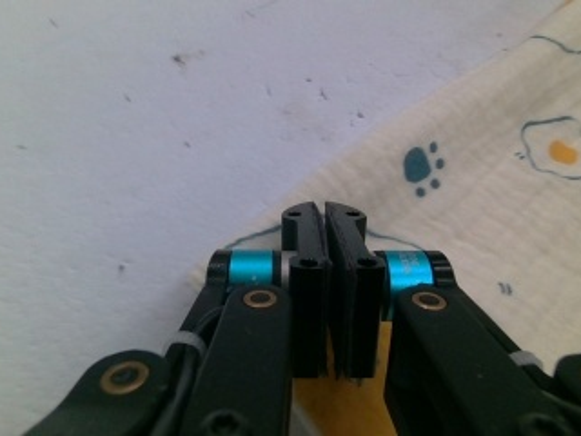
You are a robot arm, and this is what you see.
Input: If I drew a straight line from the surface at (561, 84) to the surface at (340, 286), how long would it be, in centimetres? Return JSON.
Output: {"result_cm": 14.7}
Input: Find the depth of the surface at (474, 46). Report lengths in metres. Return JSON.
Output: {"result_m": 0.177}
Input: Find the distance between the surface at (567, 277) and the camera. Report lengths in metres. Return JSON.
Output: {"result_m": 0.103}
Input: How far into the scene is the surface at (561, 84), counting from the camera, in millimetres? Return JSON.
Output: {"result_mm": 162}
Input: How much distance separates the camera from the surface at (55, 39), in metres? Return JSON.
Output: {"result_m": 0.166}
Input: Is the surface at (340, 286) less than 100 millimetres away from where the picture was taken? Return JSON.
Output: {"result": true}
